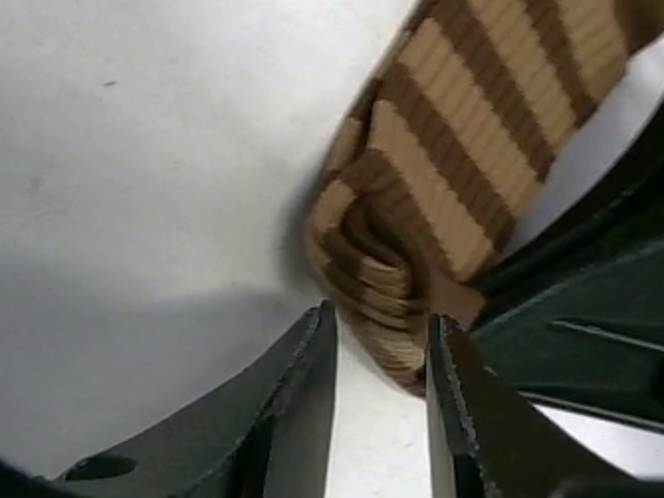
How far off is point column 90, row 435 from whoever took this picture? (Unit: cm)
15.5 centimeters
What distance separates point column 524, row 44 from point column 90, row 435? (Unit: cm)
14.1 centimeters
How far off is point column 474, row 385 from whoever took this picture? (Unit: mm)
102 millimeters
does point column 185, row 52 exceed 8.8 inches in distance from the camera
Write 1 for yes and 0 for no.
0
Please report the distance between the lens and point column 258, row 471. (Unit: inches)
3.4 inches
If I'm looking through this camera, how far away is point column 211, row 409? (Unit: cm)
9.7 centimeters
